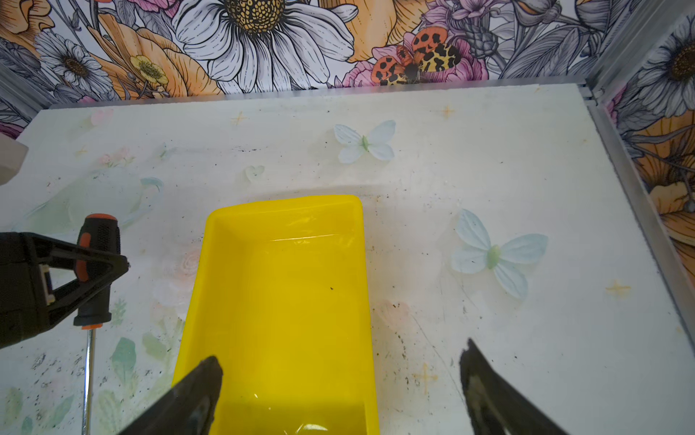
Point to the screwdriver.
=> (x=99, y=233)
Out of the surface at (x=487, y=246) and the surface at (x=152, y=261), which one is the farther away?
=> The surface at (x=152, y=261) is farther.
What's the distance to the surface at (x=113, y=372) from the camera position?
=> I'd say 30 cm.
